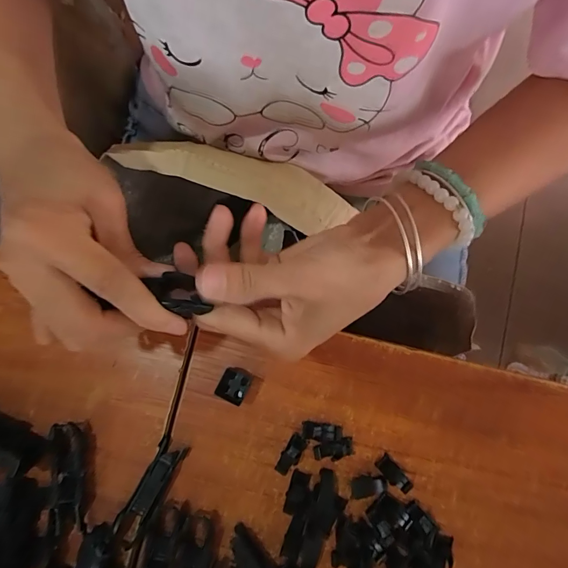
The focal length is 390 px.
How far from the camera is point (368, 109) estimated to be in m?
0.234

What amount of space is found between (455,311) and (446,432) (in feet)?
0.343

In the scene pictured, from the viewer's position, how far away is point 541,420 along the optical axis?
26.9 centimetres

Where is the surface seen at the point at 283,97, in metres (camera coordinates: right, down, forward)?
(-0.001, -0.121, 0.253)

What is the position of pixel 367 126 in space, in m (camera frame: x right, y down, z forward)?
(0.054, -0.102, 0.254)

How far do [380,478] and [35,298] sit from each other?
0.233 meters

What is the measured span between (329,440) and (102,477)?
15.8cm

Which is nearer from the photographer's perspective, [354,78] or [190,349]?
[354,78]

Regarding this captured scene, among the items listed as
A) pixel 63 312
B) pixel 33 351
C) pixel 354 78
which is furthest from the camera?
pixel 33 351

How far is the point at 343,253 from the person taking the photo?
193 millimetres

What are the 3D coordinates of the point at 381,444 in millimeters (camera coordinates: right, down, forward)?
(67, 110, 269)

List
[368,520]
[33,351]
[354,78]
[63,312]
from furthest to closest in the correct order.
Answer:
[33,351], [368,520], [354,78], [63,312]

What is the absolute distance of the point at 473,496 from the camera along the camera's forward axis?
0.861ft

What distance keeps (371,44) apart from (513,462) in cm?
27.2

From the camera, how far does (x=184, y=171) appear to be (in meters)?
0.303

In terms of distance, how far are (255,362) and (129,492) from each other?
12.3 cm

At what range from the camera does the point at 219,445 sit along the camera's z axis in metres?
0.271

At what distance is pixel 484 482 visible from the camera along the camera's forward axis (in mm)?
265

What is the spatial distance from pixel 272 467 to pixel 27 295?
186 mm

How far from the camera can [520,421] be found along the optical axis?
26.9 cm

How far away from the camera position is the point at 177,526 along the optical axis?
0.261 m

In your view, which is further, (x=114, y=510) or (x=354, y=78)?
(x=114, y=510)
